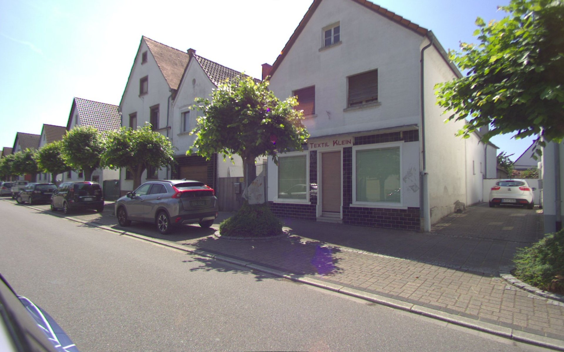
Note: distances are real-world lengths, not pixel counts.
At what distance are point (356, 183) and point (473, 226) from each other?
3807mm

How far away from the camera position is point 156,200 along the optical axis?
9.21 m

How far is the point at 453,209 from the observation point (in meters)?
11.5

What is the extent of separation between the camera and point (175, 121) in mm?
18599

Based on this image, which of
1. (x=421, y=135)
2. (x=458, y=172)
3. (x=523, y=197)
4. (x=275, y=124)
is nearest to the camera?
(x=275, y=124)

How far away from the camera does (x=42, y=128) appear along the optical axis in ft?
135

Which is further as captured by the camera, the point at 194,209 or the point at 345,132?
the point at 345,132

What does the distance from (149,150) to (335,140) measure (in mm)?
8467

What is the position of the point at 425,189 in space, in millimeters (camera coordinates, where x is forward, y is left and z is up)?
(8770, -4417, -411)

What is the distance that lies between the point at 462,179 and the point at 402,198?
637cm

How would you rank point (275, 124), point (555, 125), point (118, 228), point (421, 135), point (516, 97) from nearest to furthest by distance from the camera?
point (516, 97)
point (555, 125)
point (275, 124)
point (421, 135)
point (118, 228)

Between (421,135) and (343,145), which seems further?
(343,145)

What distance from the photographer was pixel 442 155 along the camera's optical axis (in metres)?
10.8

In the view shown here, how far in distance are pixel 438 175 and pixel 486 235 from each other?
8.93ft

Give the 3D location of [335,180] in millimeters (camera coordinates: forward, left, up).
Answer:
(11055, -2198, -198)

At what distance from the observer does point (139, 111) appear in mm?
21701

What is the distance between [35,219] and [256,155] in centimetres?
1130

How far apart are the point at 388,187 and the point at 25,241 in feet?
34.5

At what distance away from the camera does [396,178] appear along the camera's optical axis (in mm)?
9466

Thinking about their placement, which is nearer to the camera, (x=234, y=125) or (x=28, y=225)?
(x=234, y=125)

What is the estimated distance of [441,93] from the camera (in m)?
5.39

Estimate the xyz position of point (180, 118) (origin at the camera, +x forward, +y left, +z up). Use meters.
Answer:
(18.23, 6.04, 3.41)

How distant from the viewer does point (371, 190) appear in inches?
395
